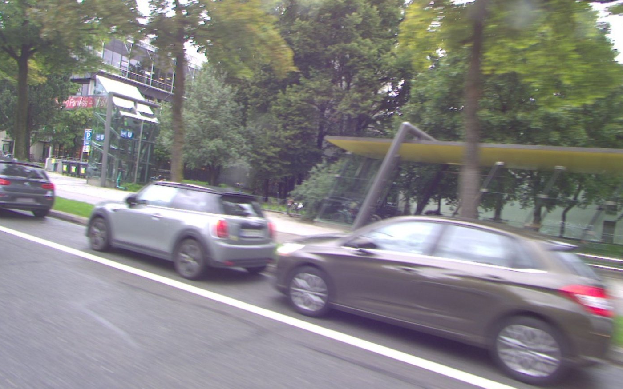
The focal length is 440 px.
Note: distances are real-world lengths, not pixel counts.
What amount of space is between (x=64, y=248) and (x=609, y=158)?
14.4 metres

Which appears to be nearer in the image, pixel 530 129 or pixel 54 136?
pixel 530 129

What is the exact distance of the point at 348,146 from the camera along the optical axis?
18.1 meters

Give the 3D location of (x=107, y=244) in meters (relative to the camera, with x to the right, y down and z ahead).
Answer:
(-3.69, 0.88, 8.14)

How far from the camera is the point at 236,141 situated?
26380mm

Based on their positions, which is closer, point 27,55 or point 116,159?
point 27,55

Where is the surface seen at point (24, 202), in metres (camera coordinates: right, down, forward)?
(-7.05, 0.18, 11.15)

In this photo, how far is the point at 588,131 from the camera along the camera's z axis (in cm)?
1896

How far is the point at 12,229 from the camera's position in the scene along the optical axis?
9.62 meters

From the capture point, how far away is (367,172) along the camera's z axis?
61.8ft

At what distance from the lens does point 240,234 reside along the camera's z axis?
6829mm

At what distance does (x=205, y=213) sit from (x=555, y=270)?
16.1 feet

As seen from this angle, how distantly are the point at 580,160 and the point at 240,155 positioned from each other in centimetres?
2085

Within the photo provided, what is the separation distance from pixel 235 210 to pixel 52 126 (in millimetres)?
51584

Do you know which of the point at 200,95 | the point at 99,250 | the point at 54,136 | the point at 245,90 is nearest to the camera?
the point at 99,250

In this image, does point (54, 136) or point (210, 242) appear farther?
point (54, 136)

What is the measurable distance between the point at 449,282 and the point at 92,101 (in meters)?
63.2

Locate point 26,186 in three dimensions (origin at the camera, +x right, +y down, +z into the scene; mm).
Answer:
(-7072, -197, 11256)

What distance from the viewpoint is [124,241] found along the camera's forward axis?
308 inches

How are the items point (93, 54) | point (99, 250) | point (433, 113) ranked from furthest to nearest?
point (433, 113) → point (93, 54) → point (99, 250)

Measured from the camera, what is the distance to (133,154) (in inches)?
1180

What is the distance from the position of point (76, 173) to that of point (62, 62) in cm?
2430

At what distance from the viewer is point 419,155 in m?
17.5
